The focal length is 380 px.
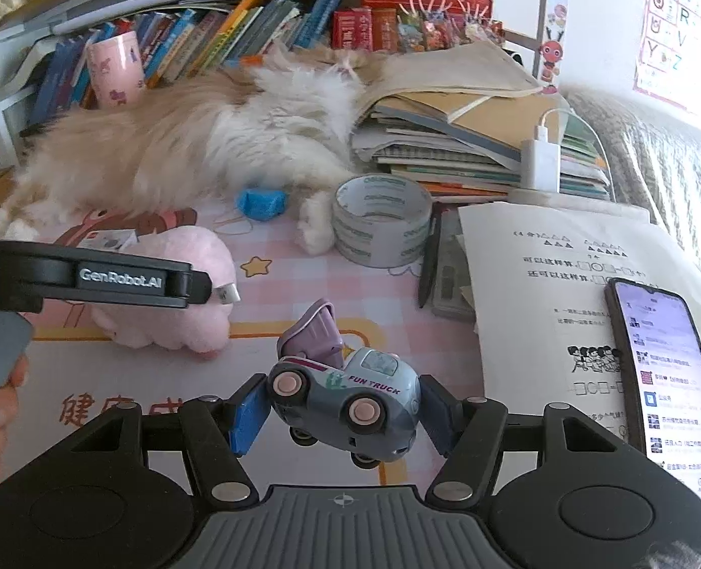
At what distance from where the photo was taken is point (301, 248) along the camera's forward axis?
0.32m

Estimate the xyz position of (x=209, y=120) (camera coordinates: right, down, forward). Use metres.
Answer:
(-0.137, -0.163, 0.328)

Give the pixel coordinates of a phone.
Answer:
[663, 386]

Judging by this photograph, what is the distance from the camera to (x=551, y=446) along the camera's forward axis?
0.07m

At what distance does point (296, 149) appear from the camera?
342 millimetres

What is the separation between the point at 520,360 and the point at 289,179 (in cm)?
25.8

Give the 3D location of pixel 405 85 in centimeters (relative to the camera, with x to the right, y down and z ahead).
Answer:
(5.6, -20.0, 33.9)

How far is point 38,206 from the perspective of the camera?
348mm

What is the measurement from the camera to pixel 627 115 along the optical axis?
1.880ft

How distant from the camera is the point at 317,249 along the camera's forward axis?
0.30 meters

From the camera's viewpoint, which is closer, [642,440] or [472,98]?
[642,440]

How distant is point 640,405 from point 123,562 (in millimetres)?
207

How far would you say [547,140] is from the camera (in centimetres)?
30.6

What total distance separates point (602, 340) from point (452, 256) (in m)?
0.14

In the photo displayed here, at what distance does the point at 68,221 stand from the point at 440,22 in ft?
1.82

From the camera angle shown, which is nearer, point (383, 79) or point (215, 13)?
point (383, 79)

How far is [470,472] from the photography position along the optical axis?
0.06m

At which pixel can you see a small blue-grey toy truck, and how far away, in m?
(350, 401), 0.108 m

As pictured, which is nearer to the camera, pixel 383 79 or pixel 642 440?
pixel 642 440

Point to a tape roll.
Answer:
(381,220)
